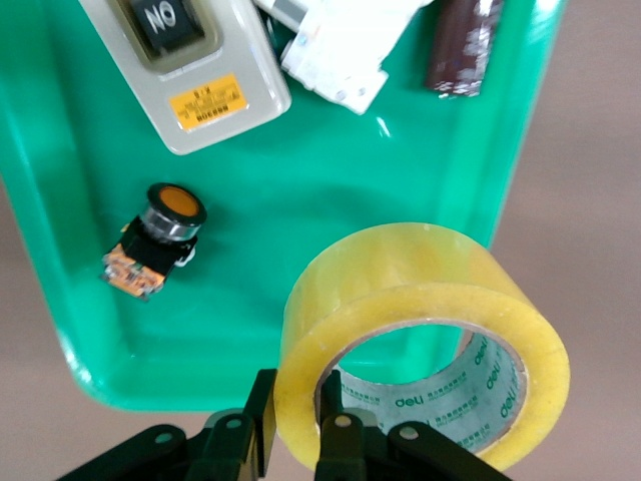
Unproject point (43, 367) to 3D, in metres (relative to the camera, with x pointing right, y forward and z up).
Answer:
(-0.221, 0.303, -0.096)

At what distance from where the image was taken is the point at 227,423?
0.384ft

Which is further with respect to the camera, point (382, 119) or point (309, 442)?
point (382, 119)

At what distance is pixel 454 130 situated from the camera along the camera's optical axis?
0.221m

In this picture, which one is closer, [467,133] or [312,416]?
[312,416]

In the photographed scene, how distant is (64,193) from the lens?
218 millimetres

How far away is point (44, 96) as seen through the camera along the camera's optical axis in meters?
0.196

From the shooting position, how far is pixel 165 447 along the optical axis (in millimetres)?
105

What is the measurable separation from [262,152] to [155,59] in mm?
80

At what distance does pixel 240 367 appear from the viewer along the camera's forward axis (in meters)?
0.303

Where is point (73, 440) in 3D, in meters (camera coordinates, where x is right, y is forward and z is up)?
(-0.227, 0.348, -0.177)

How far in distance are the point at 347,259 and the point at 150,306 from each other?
0.189 m

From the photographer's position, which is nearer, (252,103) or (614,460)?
(252,103)

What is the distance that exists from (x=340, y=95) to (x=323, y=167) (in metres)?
0.055

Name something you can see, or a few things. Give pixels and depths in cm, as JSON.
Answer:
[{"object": "orange push-button", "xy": [160, 242], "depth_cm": 22.0}, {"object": "green tray", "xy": [79, 300], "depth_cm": 24.5}, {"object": "tape", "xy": [421, 272], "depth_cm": 12.4}]

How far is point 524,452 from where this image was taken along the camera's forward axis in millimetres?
156

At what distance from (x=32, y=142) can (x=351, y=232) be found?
0.595ft

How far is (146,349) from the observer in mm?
294
